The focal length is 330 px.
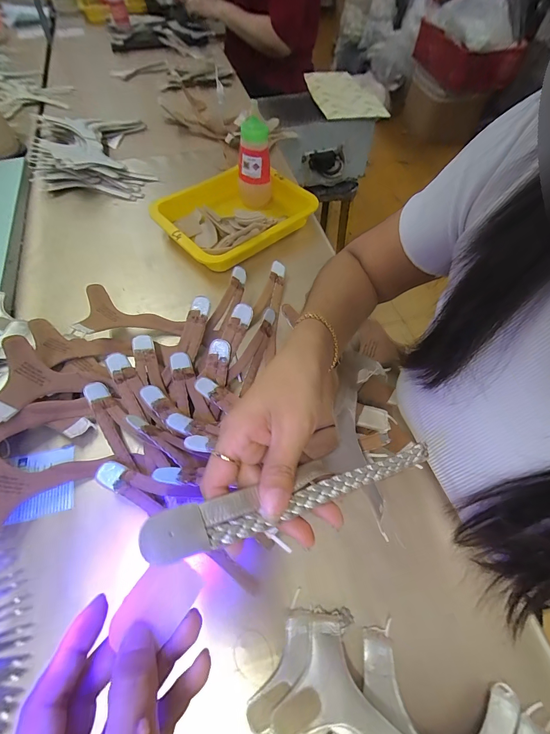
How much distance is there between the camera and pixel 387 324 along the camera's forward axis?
624mm

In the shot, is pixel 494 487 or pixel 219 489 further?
pixel 494 487

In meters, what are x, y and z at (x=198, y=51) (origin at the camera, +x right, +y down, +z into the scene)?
(-0.234, -0.967, 0.997)

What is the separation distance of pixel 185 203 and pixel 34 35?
1.026 meters

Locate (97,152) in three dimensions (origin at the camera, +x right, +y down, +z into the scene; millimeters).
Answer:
(-344, -417, 631)

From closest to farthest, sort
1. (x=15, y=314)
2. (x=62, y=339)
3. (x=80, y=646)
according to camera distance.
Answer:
1. (x=80, y=646)
2. (x=62, y=339)
3. (x=15, y=314)

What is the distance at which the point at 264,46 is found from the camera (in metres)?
1.047

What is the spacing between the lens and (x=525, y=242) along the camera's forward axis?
0.633 feet

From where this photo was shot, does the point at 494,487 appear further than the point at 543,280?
Yes

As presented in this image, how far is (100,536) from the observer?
0.352 m

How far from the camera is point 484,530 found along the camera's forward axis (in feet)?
0.779

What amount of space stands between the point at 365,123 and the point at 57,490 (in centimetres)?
106.2

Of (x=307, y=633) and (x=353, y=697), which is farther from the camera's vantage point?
(x=307, y=633)

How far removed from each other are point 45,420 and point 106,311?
0.523ft

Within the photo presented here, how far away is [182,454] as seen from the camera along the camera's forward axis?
339 mm

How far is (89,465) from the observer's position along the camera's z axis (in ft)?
1.206

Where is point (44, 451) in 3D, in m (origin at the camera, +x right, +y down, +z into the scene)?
(-0.273, 0.100, 0.385)

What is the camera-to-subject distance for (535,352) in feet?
0.640

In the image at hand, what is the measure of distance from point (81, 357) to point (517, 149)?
0.479m

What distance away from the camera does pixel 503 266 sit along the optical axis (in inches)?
8.00

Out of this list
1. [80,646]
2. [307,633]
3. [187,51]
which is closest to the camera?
[80,646]

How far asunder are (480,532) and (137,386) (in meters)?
0.369

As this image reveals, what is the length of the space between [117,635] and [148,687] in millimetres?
37
